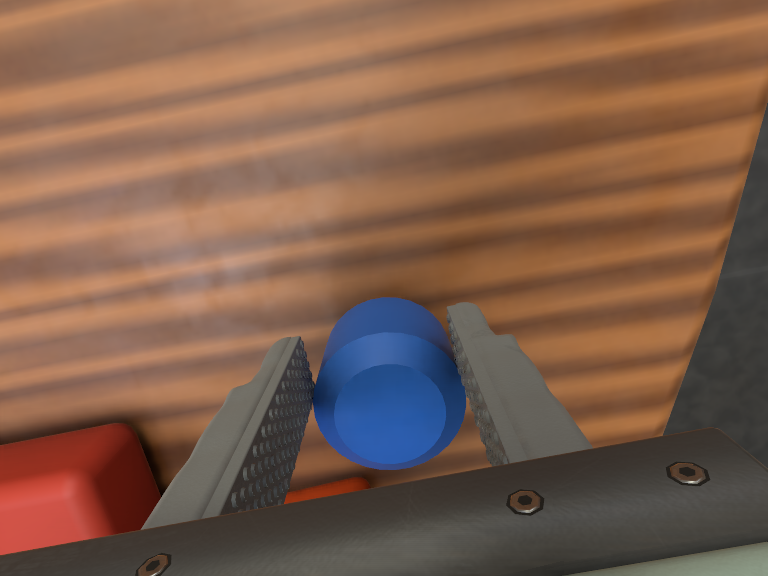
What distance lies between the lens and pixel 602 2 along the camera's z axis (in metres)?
0.208

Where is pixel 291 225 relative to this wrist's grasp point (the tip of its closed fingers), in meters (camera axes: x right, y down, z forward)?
(-0.042, -0.053, 0.049)

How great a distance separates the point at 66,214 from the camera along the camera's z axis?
0.232 meters

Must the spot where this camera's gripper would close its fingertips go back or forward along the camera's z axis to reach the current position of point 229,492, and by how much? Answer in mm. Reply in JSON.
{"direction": "back", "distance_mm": 86}

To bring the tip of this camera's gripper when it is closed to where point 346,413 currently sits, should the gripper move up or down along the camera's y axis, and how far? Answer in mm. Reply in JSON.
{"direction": "down", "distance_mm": 21}

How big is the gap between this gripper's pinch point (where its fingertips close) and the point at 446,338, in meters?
0.032

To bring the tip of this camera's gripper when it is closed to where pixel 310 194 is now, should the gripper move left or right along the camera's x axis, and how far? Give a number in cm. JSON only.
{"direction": "left", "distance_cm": 3.3}

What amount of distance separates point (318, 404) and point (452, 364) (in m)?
0.050

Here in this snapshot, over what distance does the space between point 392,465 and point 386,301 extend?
65mm

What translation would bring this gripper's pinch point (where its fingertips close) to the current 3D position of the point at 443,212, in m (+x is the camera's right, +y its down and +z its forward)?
(0.030, -0.059, 0.048)

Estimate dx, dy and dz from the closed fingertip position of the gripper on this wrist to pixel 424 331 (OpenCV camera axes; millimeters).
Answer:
(17, -7, -3)

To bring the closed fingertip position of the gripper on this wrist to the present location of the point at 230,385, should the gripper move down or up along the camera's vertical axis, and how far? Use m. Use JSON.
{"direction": "down", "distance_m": 0.027}

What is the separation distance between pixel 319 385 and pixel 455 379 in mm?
49

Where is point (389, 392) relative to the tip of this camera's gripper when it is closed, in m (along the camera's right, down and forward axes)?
(0.004, 0.013, -0.015)

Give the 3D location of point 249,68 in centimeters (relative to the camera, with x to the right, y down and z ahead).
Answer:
(-5.9, -9.6, 21.5)

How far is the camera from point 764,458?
3.818ft

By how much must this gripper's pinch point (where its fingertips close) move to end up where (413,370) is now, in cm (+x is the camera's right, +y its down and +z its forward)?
(1.2, 0.5, -1.7)

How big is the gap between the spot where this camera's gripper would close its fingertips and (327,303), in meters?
0.067

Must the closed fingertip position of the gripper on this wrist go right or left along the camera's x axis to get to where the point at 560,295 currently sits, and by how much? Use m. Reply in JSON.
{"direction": "right", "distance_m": 0.089}

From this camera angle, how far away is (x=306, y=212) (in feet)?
0.760
